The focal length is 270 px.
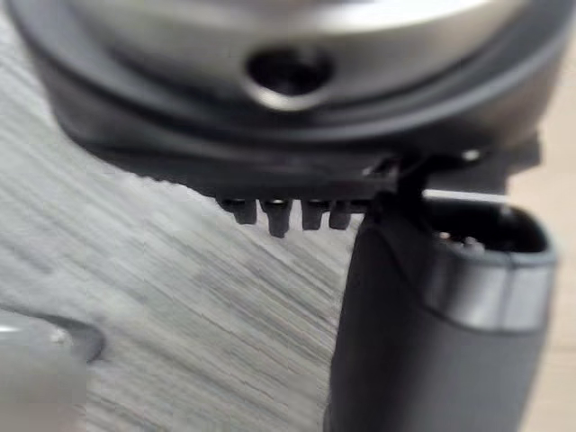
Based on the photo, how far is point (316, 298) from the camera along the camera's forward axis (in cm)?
61.7

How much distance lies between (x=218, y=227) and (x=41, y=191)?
0.294 meters

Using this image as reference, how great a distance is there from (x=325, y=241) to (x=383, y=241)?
2.031 feet

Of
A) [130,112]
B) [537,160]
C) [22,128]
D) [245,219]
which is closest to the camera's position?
[130,112]

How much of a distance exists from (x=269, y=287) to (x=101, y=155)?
0.541 m

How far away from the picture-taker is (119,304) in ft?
1.486

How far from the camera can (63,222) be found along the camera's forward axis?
17.68 inches

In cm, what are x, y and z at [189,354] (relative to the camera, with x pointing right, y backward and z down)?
(-19.9, -47.9, 21.6)

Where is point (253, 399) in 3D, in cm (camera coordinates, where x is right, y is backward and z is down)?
(-8.9, -50.5, 31.2)

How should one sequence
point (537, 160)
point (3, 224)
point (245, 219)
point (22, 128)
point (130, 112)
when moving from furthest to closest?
1. point (22, 128)
2. point (3, 224)
3. point (245, 219)
4. point (537, 160)
5. point (130, 112)

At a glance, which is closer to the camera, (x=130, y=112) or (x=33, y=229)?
(x=130, y=112)

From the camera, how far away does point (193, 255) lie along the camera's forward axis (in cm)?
52.6

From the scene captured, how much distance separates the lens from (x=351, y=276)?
0.206 ft

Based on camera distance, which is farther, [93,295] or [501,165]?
[93,295]

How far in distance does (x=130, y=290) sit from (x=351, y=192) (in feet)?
1.711

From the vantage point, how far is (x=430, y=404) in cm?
4.8

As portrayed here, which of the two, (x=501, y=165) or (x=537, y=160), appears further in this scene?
(x=537, y=160)

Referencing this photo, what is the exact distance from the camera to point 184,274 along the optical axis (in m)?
0.510

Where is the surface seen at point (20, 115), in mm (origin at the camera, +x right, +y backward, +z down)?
(-496, -458, -209)

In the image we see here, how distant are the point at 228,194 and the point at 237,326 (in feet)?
1.682

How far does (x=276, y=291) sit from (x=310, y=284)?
0.282 feet

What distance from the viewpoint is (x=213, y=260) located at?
0.540 m

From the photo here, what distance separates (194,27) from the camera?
3.7 centimetres
